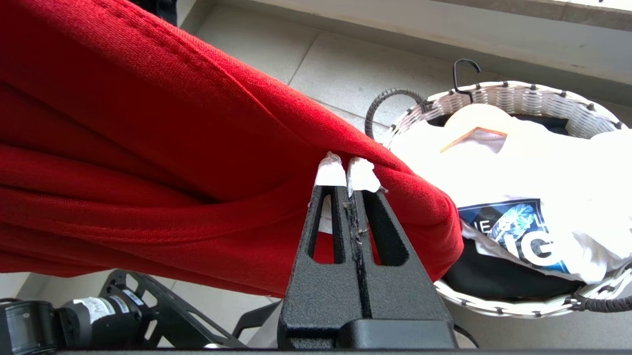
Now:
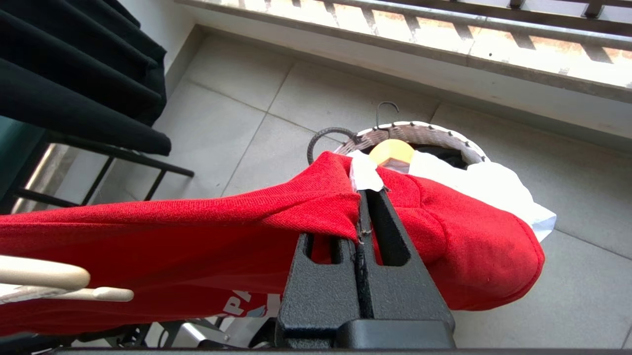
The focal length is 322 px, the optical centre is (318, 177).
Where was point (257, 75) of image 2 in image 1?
[274, 48]
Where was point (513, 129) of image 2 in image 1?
hidden
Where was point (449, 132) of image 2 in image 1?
[563, 93]
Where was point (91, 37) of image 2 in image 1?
out of view
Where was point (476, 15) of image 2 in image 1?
out of view
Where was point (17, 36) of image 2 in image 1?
out of view
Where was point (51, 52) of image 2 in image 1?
out of view
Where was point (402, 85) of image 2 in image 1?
[452, 56]
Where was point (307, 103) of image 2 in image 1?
[334, 78]
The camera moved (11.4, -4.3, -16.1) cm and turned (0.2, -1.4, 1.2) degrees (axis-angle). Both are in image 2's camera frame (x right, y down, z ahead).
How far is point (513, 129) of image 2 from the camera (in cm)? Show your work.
Same point in image 1: hidden, so can't triangulate
Depth by eye ≈ 89.7 cm
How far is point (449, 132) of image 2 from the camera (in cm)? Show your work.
Same point in image 1: (563, 93)
Lens distortion: small
With the camera's turn undone = (563, 93) rotated by (-0.2, 1.4, -1.2) degrees = (574, 87)
Shift in x = 574 - 449 = 125 px
Pixels from centre = 574 - 318 = 256 px
Depth = (focal length * move right - pixels from centre * move ahead) / shift = (322 * 11.4 - 256 * (-16.1)) / 125 = (3670.8 - (-4121.6)) / 125 = 7792.4 / 125 = 62.3 cm
